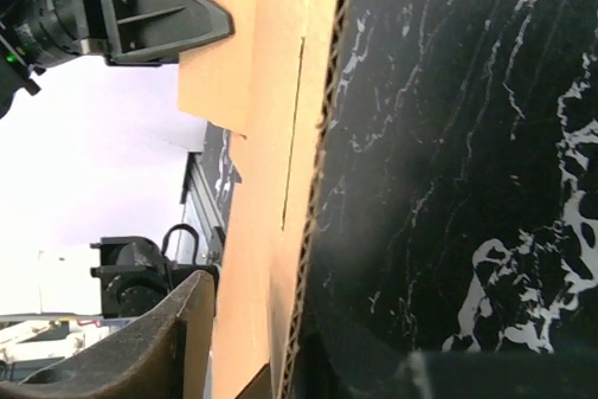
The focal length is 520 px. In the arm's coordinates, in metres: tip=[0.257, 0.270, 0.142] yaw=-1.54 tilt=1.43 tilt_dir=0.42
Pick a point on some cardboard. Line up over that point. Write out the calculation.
Cardboard: at (231, 78)
Where the gripper would land: (567, 296)
Error right in the image ~ -0.133 m
Error up in the image ~ 0.150 m
Image right, in the arm's axes = (cos(yaw), sin(yaw)) = (cos(-1.54), sin(-1.54)) = (0.031, -1.000)
Image up, in the arm's axes = (-sin(yaw), cos(yaw)) = (1.000, 0.031)
Move = error right * image right + error up * image up = -0.133 * (0.031, -1.000) + 0.150 * (1.000, 0.031) = (0.146, 0.138) m
Target = tip + move = (0.257, 0.270) + (0.146, 0.138) = (0.403, 0.408) m
Length of the move = sqrt(0.146**2 + 0.138**2) = 0.201 m
Lined up before the move (within 0.02 m)? 0.201 >= 0.02, so no
